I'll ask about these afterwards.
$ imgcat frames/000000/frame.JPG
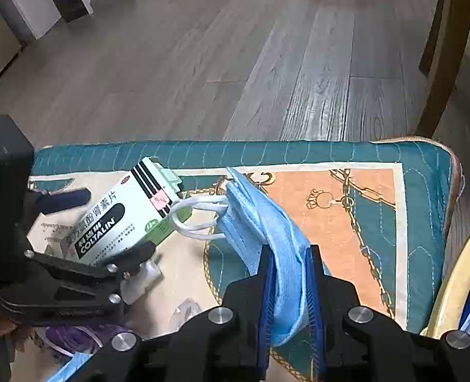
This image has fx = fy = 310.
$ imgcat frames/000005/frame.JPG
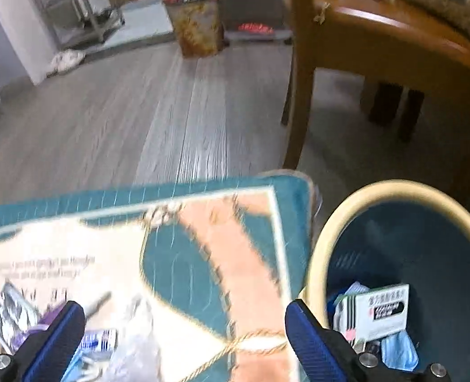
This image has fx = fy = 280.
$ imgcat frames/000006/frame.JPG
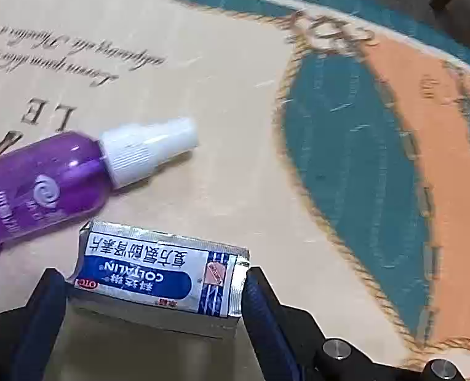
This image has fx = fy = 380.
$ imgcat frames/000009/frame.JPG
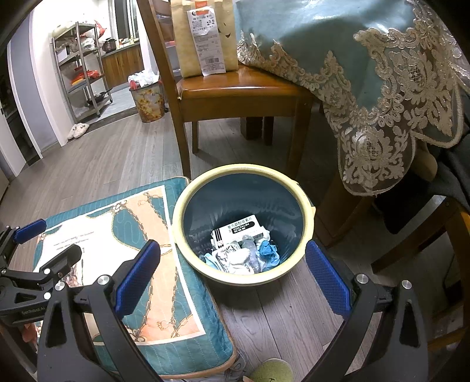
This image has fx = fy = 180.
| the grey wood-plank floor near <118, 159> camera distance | 0.910 m |
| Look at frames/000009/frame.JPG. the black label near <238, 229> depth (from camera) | 0.477 m |
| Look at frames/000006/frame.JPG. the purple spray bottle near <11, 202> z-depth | 0.115 m |
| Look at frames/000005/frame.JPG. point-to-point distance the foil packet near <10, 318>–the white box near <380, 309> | 0.494 m |
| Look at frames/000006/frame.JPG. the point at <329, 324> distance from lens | 0.141 m |
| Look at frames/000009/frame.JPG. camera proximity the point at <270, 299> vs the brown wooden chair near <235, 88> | the brown wooden chair near <235, 88> |
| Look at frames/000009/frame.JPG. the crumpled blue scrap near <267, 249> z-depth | 0.395 m |
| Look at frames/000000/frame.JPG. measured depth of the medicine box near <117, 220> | 0.259 m |
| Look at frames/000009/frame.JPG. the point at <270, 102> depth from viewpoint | 0.400 m |
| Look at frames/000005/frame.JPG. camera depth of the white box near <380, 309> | 0.335 m |
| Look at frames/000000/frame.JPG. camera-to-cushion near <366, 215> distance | 0.207 m |
